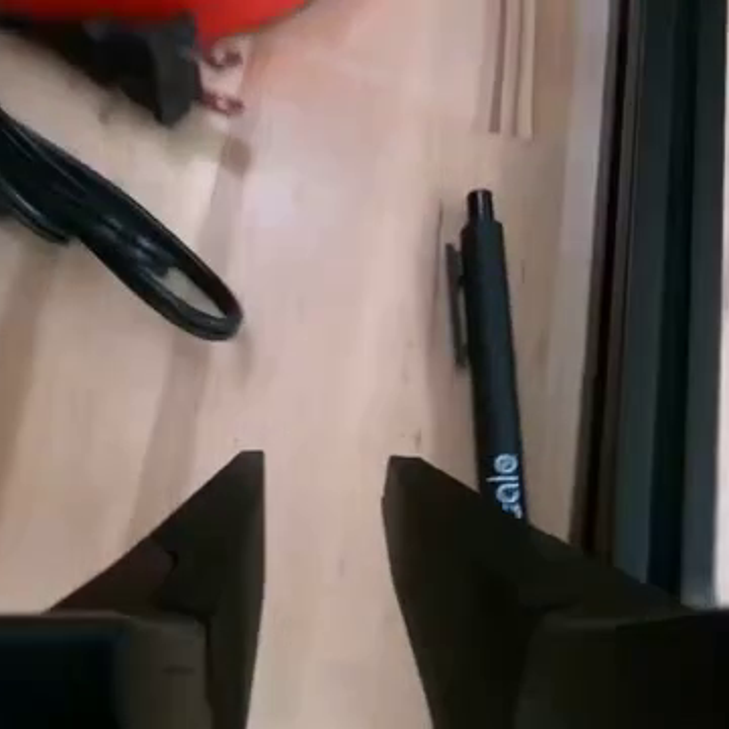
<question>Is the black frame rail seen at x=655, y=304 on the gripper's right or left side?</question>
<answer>right</answer>
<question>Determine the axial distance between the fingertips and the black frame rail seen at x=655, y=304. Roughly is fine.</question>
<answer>approximately 4cm</answer>
